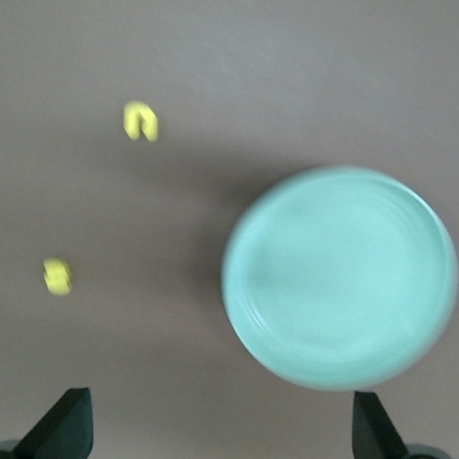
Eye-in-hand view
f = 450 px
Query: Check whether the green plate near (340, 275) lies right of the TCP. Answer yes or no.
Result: yes
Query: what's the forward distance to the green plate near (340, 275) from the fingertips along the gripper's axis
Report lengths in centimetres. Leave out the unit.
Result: 23.6
